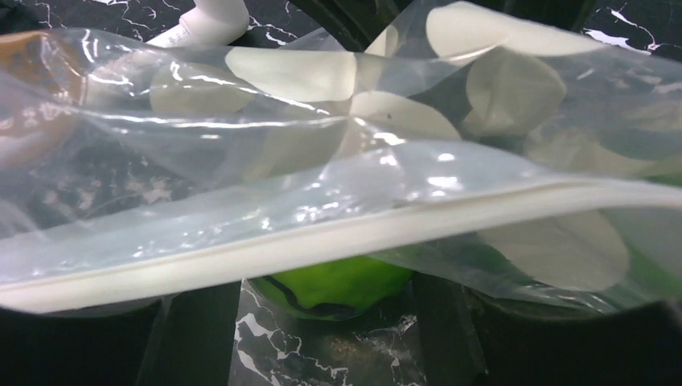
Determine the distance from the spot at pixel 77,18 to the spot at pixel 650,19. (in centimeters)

Approximately 48.6 cm.

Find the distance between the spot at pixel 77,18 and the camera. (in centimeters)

That's 34.6 cm.

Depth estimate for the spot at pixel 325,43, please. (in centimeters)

The depth is 26.3 cm.

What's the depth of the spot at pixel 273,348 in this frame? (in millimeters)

About 65 mm from the camera.

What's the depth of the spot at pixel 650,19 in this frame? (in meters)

About 0.225 m from the camera.

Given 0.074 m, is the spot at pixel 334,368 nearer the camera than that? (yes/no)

No.

